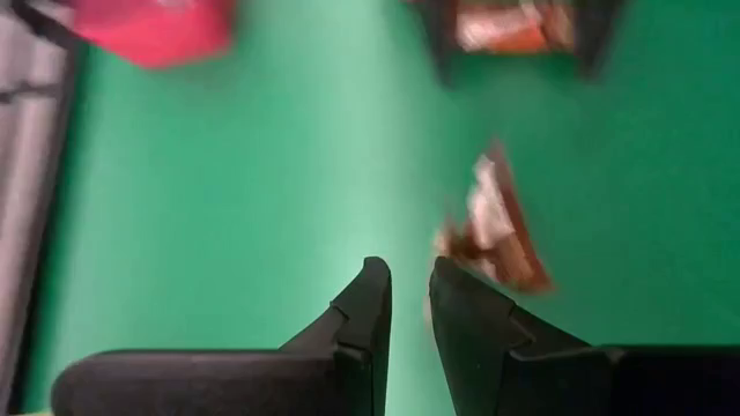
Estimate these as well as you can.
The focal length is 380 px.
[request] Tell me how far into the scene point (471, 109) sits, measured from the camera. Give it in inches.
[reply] approximately 12.6 in
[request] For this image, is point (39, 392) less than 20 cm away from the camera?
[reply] no
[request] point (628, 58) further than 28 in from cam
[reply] no
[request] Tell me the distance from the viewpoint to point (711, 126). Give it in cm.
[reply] approximately 28.1 cm
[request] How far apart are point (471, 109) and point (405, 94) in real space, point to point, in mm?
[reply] approximately 60 mm
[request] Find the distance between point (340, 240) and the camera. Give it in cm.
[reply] approximately 31.3 cm
